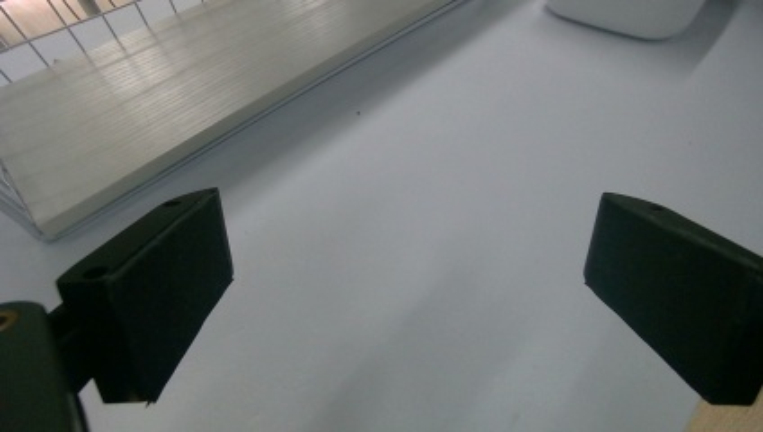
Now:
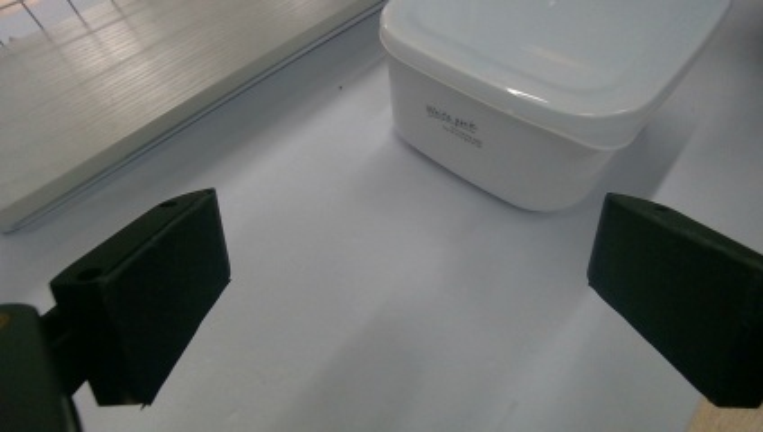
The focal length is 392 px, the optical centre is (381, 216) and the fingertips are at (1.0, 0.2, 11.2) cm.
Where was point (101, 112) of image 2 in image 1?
[138, 132]
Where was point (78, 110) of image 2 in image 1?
[116, 130]
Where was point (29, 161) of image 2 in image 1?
[72, 175]
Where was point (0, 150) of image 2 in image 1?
[46, 165]
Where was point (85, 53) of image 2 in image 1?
[122, 76]
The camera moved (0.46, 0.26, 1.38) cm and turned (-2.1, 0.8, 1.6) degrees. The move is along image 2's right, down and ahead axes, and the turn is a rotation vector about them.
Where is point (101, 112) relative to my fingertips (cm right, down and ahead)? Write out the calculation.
In image 1: (138, 132)
Lens distortion: small
Corrected for the turn = (138, 132) rotated by (2.1, -0.8, -1.6) degrees = (126, 123)
Disparity in x = 126 - 101 = 25 px
Pixels from centre = 126 - 381 = -255 px
Depth = (focal length · move right - pixels from centre · move ahead) / disparity = (392 · 0.46 - (-255) · 1.38) / 25 = (180.32 - (-351.9)) / 25 = 532.22 / 25 = 21.3 cm
Right of the camera ≈ -15.4 cm
Down from the camera ≈ -5.7 cm
Offset = (right, down, depth) - fingertips = (-15.4, -5.7, 21.3) - (1.0, 0.2, 11.2) = (-16.4, -5.9, 10.1) cm
Between the fingers? no
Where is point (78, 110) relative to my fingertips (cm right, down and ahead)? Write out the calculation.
In image 1: (116, 130)
Lens distortion: small
Corrected for the turn = (116, 130) rotated by (2.1, -0.8, -1.6) degrees = (103, 122)
Disparity in x = 103 - 78 = 25 px
Pixels from centre = 103 - 381 = -278 px
Depth = (focal length · move right - pixels from centre · move ahead) / disparity = (392 · 0.46 - (-278) · 1.38) / 25 = (180.32 - (-383.64)) / 25 = 563.96 / 25 = 22.6 cm
Right of the camera ≈ -17.7 cm
Down from the camera ≈ -6.2 cm
Offset = (right, down, depth) - fingertips = (-17.7, -6.2, 22.6) - (1.0, 0.2, 11.2) = (-18.7, -6.4, 11.4) cm
Between the fingers? no
